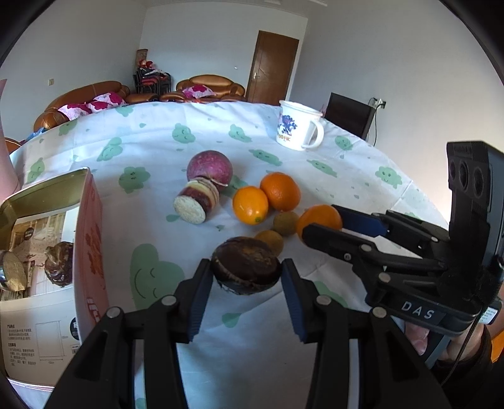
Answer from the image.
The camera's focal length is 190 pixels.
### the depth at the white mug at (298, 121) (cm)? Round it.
Estimated at 35cm.

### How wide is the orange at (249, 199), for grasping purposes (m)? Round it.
Somewhere near 0.03m.

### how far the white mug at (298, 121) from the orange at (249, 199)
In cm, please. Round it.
Straight line: 27cm.

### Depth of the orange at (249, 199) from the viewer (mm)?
179mm or so.

